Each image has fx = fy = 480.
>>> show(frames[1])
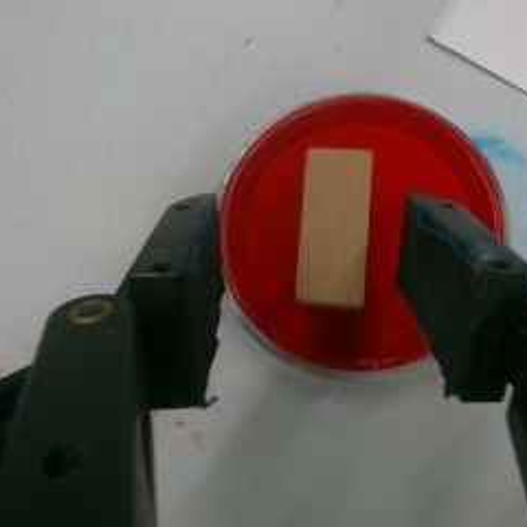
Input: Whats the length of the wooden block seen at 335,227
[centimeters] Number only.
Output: 3.5
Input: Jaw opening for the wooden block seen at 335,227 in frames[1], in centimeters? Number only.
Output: 1.4
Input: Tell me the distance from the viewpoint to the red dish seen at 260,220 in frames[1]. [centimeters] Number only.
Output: 13.1
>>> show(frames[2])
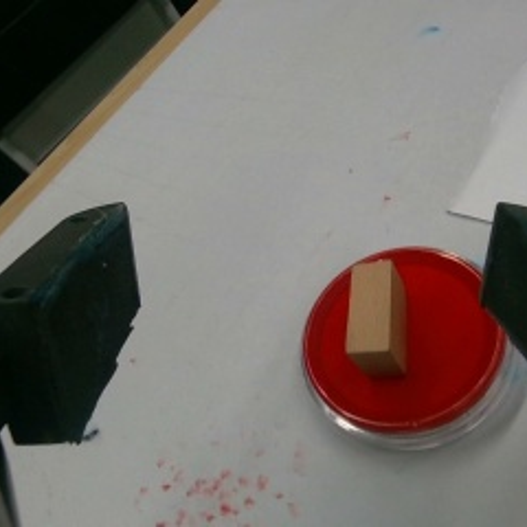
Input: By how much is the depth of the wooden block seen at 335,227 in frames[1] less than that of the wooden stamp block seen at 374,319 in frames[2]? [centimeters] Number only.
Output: 5.4
